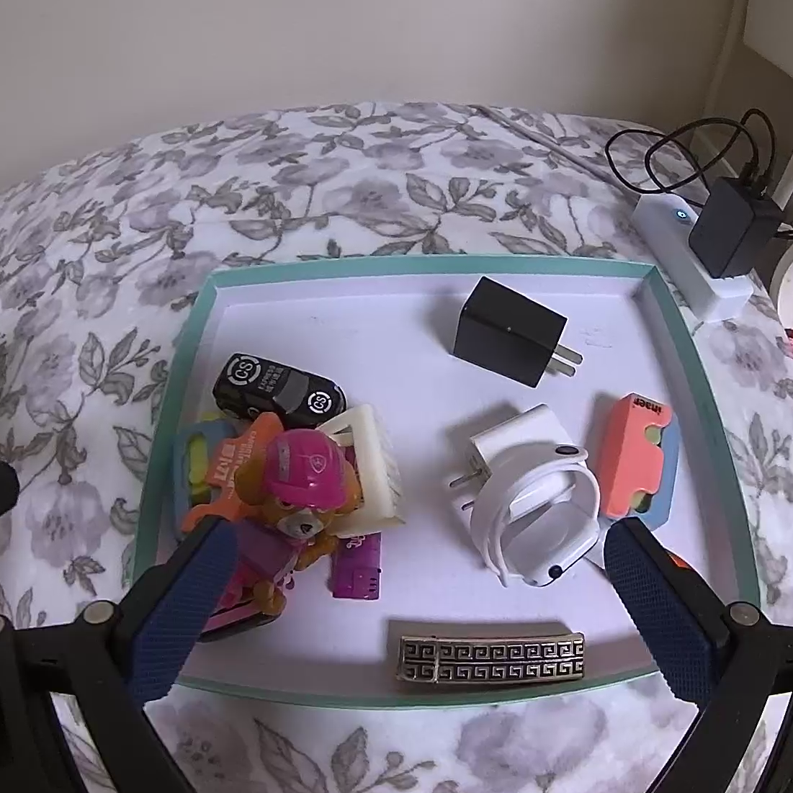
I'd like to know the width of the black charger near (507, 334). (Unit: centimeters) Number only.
4.1

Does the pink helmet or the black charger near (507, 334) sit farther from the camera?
black charger

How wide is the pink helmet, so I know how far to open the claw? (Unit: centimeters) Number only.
2.7

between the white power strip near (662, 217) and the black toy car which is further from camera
white power strip

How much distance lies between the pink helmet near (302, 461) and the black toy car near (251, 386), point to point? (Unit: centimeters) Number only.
7.9

